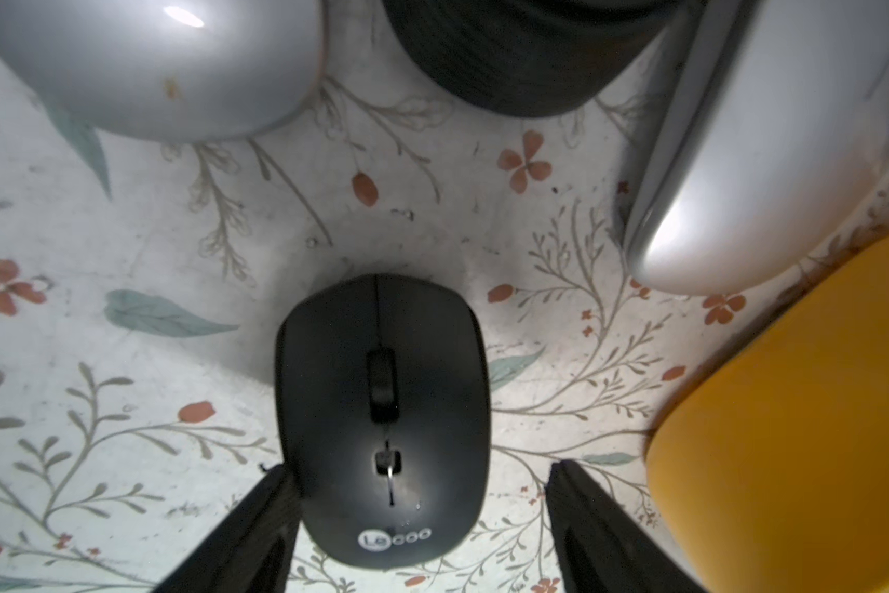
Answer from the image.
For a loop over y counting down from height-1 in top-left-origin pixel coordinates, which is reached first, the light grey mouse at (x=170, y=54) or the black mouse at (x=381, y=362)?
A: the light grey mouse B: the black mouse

B

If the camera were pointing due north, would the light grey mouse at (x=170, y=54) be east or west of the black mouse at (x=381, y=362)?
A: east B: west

B

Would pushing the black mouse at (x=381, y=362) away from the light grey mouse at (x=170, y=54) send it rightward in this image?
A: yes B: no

A

